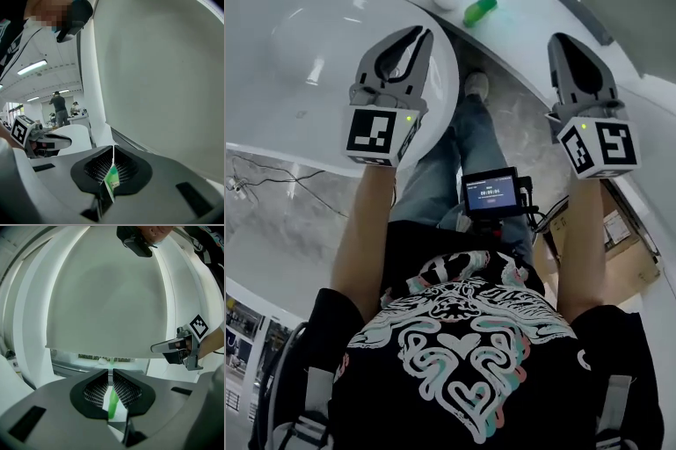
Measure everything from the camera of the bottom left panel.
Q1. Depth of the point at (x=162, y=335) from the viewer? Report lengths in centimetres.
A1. Looks like 35.7cm.

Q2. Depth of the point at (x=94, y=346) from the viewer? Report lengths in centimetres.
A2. Looks like 36.0cm.

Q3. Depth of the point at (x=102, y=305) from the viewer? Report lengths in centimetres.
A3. Looks like 34.4cm.

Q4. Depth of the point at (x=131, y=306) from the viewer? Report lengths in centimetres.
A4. Looks like 34.4cm.

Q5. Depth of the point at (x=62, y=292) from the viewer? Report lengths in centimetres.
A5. Looks like 33.3cm.

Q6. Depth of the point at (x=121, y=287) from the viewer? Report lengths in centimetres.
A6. Looks like 33.3cm.

